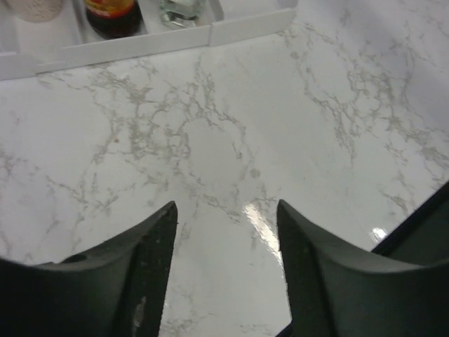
Input: How far forward must the end effector still travel before its fingertips draw level with the sauce bottle?
Output: 265 mm.
Input: How far away is the tray at <35, 45> from the hand's fingertips?
Output: 355 mm.
Input: How far do I need to slide sideways to line up with the sauce bottle?
Output: 132 mm to the left.
